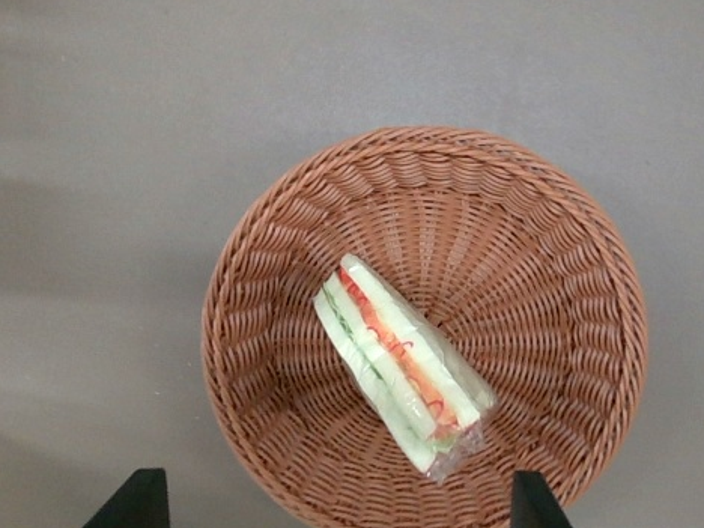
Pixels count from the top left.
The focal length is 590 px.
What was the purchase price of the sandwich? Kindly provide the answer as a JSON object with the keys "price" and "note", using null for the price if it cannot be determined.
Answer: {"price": null, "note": "The price of the sandwich cannot be determined from the photo."}
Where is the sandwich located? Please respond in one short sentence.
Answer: The sandwich is in the round wicker container.
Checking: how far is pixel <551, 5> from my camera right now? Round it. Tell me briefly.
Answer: I'd say 39 cm.
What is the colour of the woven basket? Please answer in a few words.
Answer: Reddish brown
